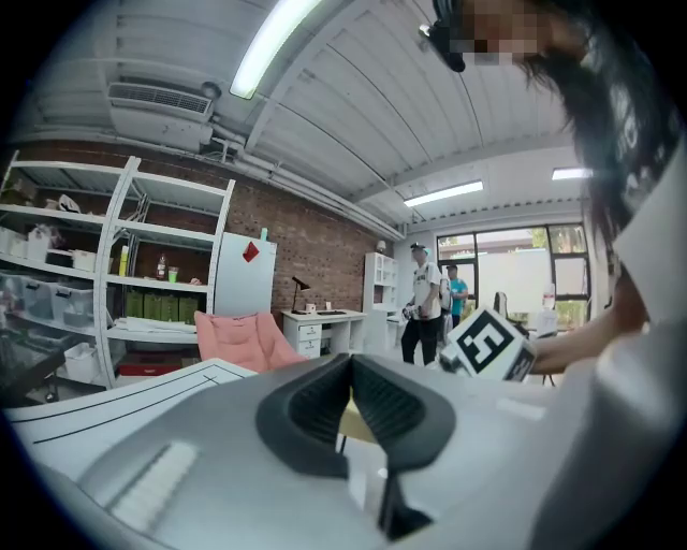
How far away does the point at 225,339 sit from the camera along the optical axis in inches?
38.32

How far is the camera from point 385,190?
97.62 inches

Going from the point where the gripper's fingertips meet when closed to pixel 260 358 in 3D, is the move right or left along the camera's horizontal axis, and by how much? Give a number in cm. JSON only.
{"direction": "left", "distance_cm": 69.3}

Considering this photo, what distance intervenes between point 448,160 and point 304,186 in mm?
2100

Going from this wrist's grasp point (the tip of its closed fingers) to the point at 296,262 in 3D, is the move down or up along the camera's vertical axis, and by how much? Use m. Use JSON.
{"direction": "up", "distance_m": 0.255}

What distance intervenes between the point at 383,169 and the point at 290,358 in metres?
2.722

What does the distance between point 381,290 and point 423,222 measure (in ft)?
6.817

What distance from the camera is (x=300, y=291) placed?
2522 millimetres

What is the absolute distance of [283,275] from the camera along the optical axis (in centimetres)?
232.8

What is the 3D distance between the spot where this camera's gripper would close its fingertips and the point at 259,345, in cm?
139.5

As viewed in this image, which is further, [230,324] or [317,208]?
[317,208]

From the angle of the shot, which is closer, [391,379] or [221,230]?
[391,379]

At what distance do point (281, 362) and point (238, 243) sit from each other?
1.124 metres

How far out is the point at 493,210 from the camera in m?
2.749

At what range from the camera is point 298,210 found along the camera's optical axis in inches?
98.69

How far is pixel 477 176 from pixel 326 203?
8.590ft

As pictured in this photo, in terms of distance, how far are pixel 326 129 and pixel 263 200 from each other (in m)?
1.298

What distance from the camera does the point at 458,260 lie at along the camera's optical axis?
11.643ft

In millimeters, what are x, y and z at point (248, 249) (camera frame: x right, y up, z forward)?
(-949, 246, 1401)

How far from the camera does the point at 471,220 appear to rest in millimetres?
3072

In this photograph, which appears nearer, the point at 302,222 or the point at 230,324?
the point at 230,324

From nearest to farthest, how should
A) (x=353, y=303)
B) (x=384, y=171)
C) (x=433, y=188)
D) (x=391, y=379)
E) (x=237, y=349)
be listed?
(x=391, y=379) → (x=237, y=349) → (x=384, y=171) → (x=433, y=188) → (x=353, y=303)

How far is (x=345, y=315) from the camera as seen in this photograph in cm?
239.8

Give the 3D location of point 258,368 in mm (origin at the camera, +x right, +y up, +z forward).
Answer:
(-674, -709, 1031)

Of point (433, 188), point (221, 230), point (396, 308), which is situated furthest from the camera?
point (396, 308)

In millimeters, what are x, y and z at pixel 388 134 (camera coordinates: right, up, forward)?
(496, 1721, 1578)

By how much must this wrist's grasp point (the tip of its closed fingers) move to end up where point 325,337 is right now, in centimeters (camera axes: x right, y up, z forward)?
(-37.7, -101.8, 253.5)
